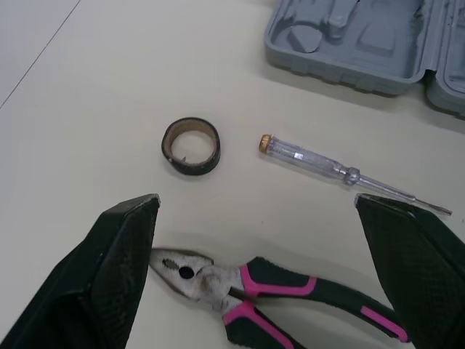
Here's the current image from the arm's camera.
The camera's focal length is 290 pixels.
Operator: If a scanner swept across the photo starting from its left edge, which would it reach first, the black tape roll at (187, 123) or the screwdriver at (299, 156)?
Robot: the black tape roll
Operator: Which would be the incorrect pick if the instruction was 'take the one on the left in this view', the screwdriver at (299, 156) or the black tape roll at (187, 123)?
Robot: the screwdriver
